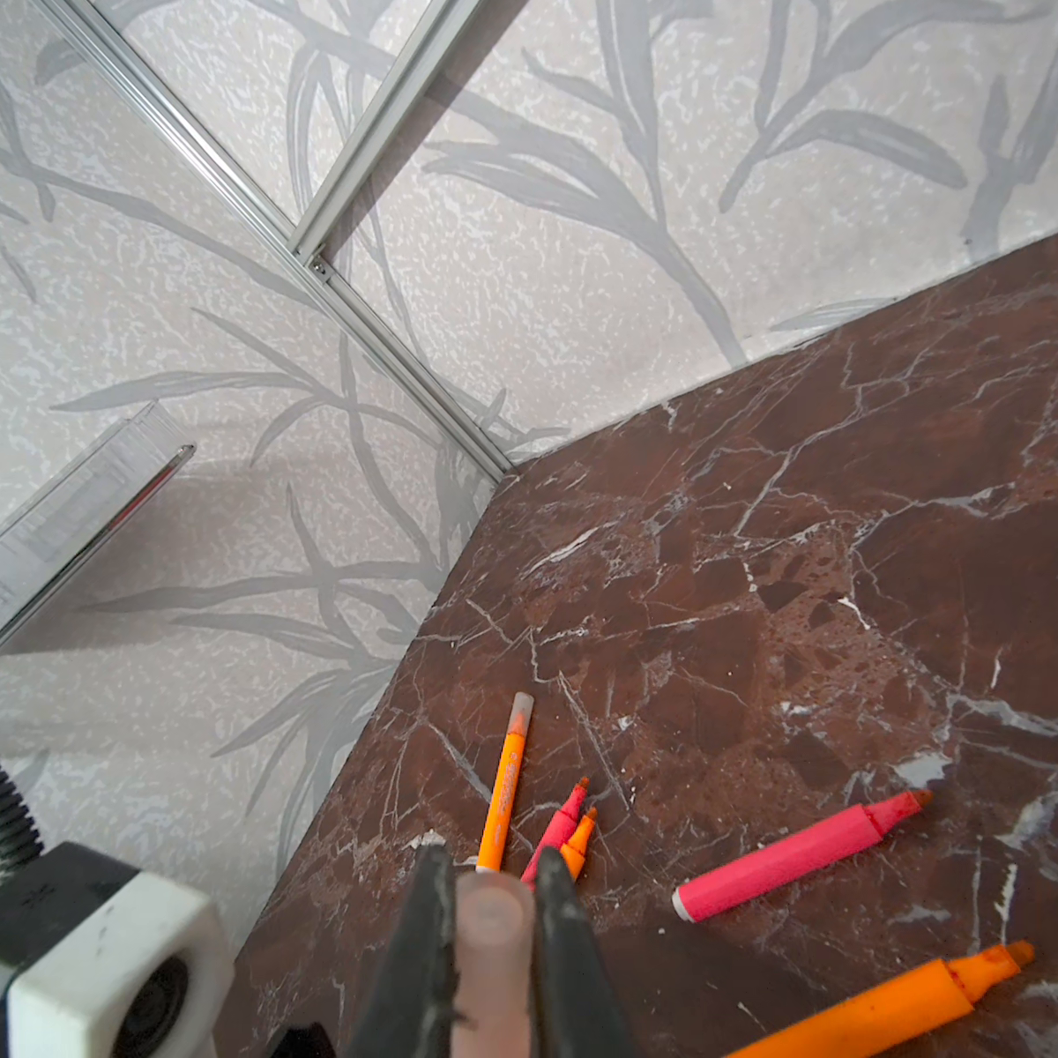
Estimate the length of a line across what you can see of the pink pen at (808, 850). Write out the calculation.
Real size ≈ 12.1 cm
Edges: (677, 911), (930, 795)
Apparent size = √((930 − 677)² + (911 − 795)²) = 278 px
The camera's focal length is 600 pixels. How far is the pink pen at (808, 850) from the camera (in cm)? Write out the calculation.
Distance from the camera = focal length × real size / apparent size = 600 × 12.1 / 278 = 26.1 cm
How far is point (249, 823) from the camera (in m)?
0.657
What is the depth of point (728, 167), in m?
0.501
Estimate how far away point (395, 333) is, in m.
0.827
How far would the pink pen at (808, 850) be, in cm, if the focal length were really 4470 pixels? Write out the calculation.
Distance from the camera = focal length × real size / apparent size = 4470 × 12.1 / 278 = 194.6 cm
